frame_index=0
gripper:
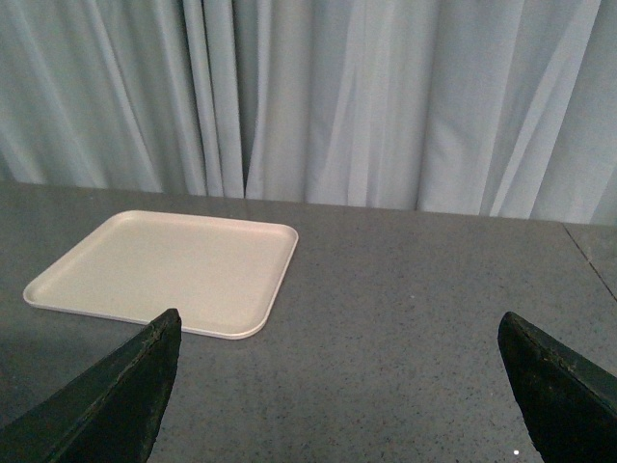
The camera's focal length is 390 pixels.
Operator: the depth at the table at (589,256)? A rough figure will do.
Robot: 0.54 metres.
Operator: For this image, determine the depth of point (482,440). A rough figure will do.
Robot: 0.32 metres.
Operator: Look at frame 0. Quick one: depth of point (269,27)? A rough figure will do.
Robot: 0.52 metres.
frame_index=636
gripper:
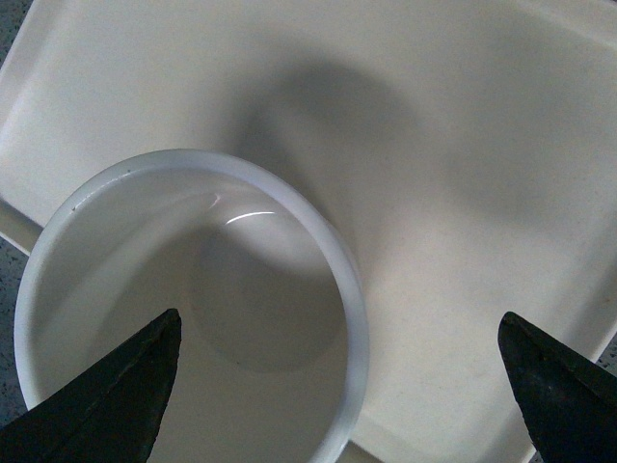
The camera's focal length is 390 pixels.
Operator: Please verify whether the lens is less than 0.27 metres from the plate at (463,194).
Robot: Yes.
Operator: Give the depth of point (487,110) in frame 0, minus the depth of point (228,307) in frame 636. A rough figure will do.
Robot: 0.34 metres.
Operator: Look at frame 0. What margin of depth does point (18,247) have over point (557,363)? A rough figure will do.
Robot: 0.49 metres.
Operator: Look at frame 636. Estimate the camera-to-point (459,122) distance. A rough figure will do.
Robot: 0.17 metres.
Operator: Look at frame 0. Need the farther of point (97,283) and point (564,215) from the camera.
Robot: Point (564,215).
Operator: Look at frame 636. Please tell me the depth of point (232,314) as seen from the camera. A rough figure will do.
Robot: 0.18 metres.
